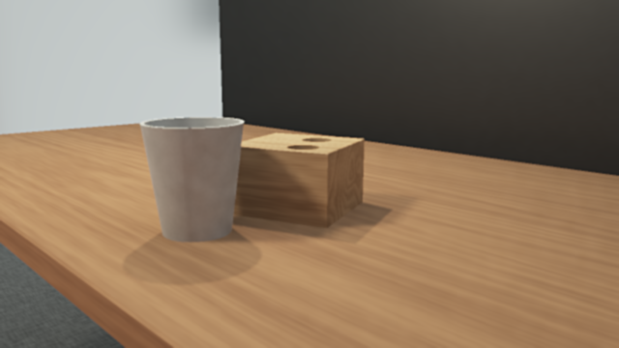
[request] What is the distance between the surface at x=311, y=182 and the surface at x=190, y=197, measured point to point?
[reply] 112mm
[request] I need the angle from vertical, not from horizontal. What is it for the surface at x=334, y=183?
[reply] 0 degrees
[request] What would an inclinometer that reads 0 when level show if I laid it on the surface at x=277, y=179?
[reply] 90 degrees
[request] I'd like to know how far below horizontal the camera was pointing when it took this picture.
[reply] 12 degrees
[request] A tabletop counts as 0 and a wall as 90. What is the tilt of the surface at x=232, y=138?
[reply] 82 degrees
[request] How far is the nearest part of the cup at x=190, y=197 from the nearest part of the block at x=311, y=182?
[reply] 17mm
